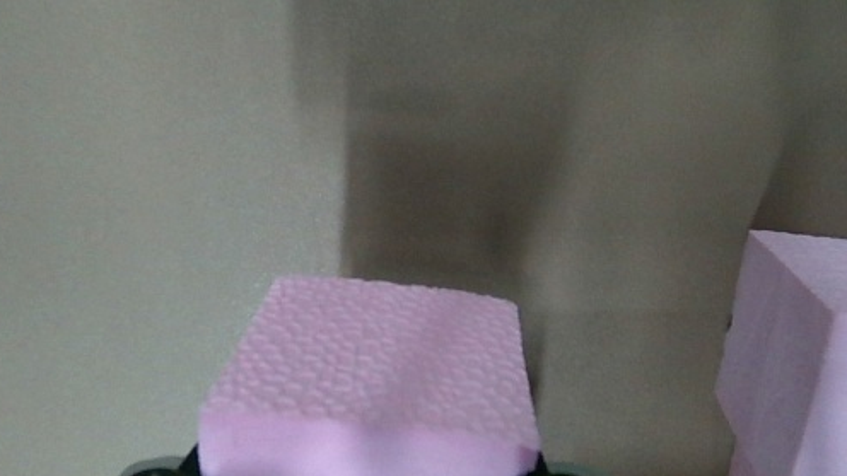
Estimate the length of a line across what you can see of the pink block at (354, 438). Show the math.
Real span ≈ 6.0 cm
Edges: (200, 438), (538, 438)
Apparent span = 538 - 200 = 338 px
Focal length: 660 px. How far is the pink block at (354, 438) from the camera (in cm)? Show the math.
Depth = focal length · real span / apparent span = 660 · 6.0 / 338 = 11.7 cm
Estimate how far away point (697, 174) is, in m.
0.207
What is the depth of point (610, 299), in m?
0.221
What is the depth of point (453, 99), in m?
0.203
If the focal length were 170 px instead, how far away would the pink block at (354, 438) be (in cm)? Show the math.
Depth = focal length · real span / apparent span = 170 · 6.0 / 338 = 3.0 cm
